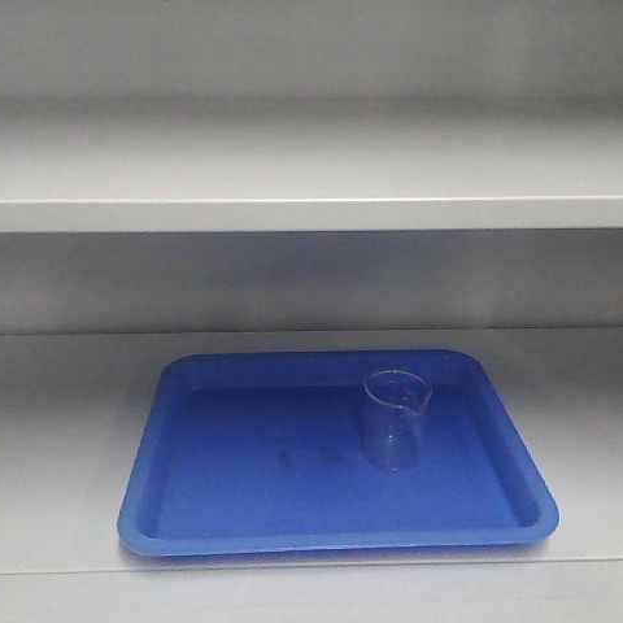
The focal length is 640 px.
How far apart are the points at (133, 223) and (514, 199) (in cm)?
21.8
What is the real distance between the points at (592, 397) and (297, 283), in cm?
35.7
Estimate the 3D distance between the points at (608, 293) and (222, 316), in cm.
48.6
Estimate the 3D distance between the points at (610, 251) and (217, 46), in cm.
51.9
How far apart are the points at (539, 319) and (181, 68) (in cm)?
52.4
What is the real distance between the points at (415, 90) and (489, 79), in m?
0.082
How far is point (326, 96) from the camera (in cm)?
69.0
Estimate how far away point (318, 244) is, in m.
0.765
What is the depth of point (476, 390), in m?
0.636
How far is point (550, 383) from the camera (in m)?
0.701
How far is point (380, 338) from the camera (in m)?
0.779
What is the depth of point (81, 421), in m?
0.636
